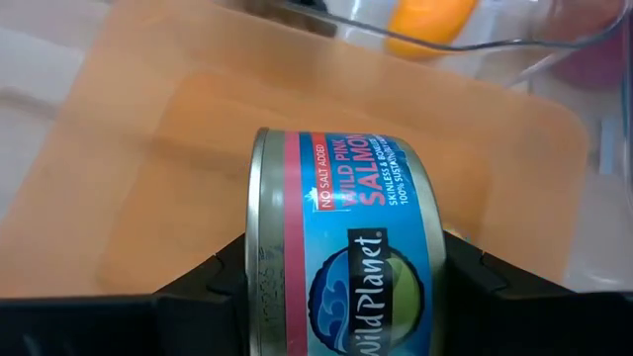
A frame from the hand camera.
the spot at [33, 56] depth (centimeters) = 24.0
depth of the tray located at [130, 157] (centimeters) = 22.5
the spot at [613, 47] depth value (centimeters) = 23.4
